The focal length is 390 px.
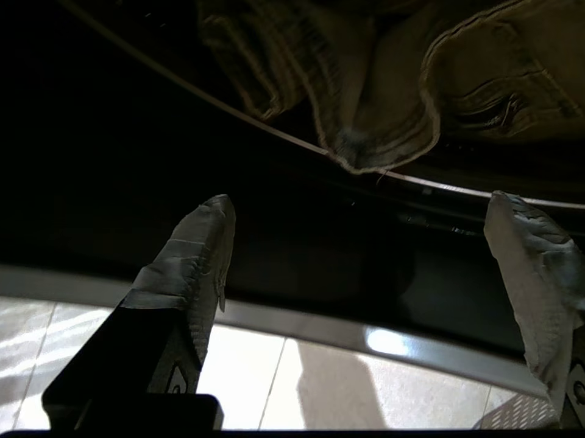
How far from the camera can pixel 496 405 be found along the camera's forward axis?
0.61 metres

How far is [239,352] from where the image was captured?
616 mm

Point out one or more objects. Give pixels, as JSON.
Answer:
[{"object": "olive-grey laundry", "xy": [425, 78]}]

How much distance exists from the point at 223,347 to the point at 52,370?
0.823 feet

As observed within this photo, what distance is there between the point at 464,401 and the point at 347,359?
20.4 cm

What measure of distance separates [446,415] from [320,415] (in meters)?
0.20

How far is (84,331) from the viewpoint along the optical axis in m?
0.62

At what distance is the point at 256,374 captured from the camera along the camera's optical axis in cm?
61.3

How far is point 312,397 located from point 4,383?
454 mm

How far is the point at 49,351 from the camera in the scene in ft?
2.02

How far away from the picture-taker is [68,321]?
62.0 cm

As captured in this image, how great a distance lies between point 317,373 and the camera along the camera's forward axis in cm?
61.3

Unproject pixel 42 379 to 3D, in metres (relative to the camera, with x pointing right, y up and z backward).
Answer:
(-0.369, -0.239, -0.615)

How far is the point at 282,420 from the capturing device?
1.994ft

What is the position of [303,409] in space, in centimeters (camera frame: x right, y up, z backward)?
(1.7, -29.7, -60.9)
